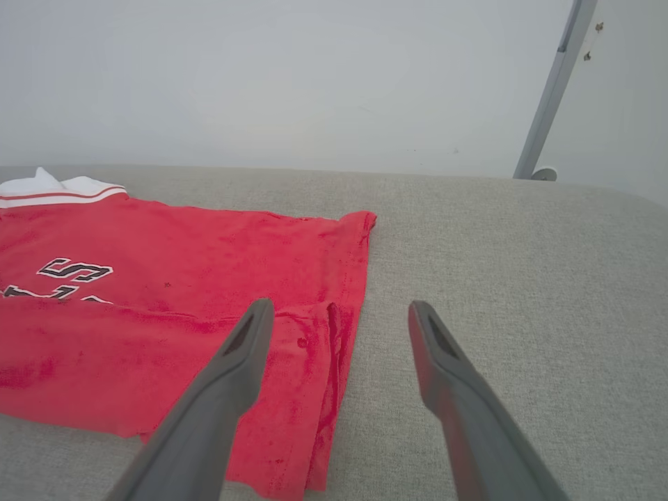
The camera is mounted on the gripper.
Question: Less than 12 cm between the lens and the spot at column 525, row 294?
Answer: No.

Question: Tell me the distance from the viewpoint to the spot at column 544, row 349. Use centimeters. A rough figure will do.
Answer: About 24 cm.

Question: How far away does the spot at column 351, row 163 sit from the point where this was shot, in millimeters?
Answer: About 588 mm.

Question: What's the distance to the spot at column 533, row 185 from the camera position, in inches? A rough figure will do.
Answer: About 16 in.

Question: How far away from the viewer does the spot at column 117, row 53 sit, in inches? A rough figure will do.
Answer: About 20 in.

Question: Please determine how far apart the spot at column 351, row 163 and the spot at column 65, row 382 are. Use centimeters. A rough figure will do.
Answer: About 48 cm.

